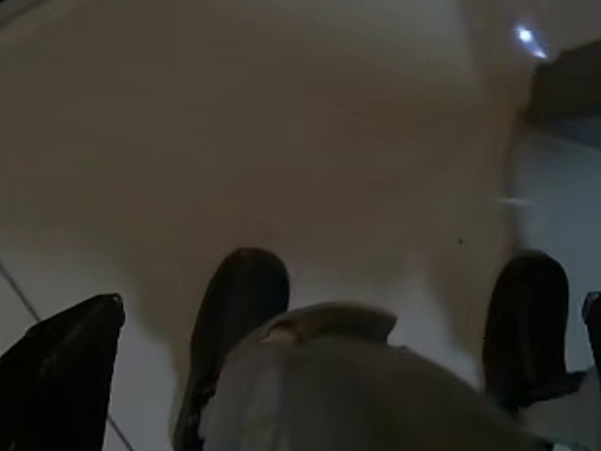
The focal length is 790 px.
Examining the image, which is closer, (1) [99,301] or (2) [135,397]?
(1) [99,301]

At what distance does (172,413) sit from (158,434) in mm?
20

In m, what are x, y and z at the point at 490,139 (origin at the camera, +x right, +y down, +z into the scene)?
(0.161, -0.073, 0.664)

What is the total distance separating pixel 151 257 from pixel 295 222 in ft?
0.396

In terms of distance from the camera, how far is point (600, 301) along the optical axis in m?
0.120

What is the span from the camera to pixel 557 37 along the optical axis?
0.667 meters

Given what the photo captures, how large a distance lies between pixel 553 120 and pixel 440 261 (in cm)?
15.1

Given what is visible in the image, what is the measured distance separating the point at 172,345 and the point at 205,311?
0.039m

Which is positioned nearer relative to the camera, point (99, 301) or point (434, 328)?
point (99, 301)

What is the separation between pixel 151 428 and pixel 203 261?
0.470ft

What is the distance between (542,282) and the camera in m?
0.668

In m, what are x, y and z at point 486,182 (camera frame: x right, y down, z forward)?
(0.157, -0.037, 0.661)

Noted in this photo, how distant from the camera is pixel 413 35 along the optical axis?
655mm

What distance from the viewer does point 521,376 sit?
660 millimetres

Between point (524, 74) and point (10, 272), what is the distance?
45.5 centimetres

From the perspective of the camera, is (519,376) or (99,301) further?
(519,376)

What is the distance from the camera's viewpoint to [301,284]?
645mm

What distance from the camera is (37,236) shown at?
62.2 cm

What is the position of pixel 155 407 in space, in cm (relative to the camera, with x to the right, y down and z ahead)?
(-11.8, 14.9, 63.6)

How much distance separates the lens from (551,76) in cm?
65.7

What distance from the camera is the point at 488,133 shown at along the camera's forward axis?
2.177ft
